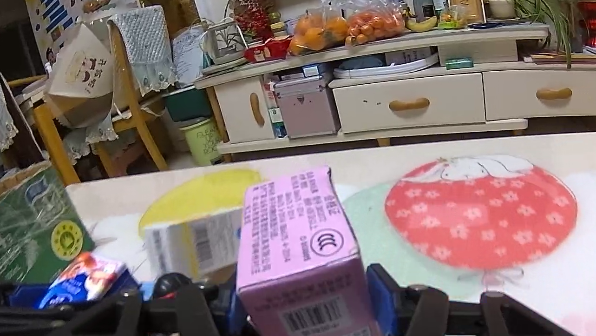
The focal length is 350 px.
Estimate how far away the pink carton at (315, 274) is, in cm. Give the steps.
Physical span ≈ 3.7 cm
Endpoints: (239, 295), (361, 262)
Span in pixels = √((361 - 239)² + (295 - 262)²) = 126 px
Depth = focal length · physical span / span in pixels = 350 · 3.7 / 126 = 10.3 cm
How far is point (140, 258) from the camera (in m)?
0.269
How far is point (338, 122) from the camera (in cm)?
125.2
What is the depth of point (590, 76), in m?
0.821
